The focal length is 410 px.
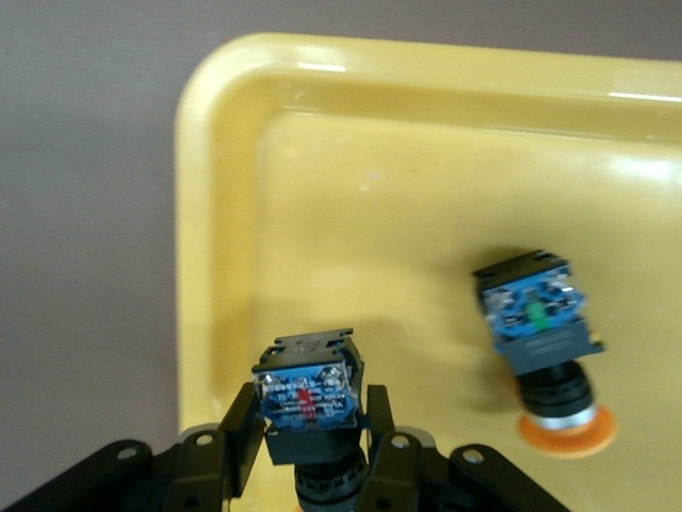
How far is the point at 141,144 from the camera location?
18.9cm

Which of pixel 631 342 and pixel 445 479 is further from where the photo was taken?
pixel 631 342

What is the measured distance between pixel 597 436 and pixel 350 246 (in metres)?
0.130

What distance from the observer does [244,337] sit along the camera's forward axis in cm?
19.8

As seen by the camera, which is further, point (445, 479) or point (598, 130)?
point (598, 130)

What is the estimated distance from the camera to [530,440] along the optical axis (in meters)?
0.181

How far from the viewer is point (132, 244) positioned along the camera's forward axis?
201 millimetres

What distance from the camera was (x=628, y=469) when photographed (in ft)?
0.679

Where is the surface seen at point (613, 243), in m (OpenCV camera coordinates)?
(0.119, -0.006, 0.181)

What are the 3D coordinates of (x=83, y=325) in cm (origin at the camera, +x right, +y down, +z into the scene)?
(-13.7, 3.6, 21.5)

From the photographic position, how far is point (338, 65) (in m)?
0.152

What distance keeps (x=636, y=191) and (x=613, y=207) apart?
1.1cm

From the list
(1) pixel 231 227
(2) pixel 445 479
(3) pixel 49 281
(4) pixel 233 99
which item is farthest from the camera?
(3) pixel 49 281

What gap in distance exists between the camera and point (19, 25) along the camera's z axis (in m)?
0.181

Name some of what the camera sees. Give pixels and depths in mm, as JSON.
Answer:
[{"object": "button", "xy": [306, 401], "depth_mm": 142}]

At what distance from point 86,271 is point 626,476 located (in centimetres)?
29.3

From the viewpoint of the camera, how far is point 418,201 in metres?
0.184
